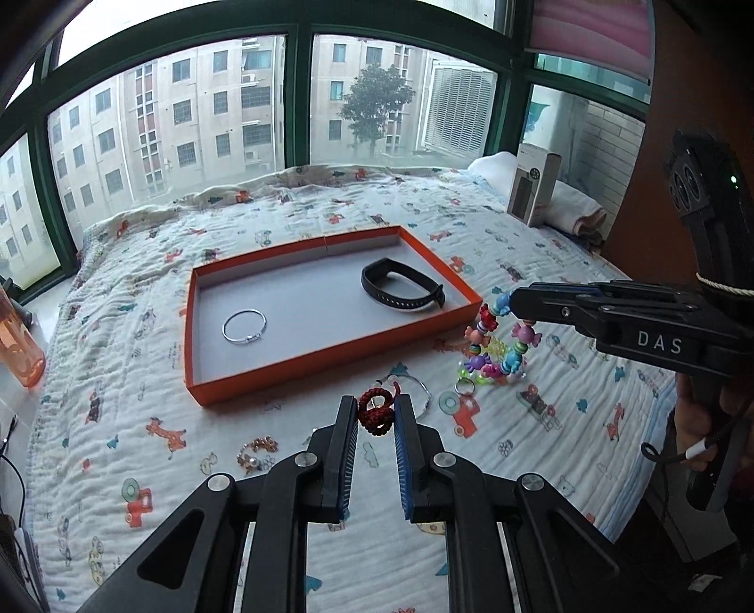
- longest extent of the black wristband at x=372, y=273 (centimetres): 10
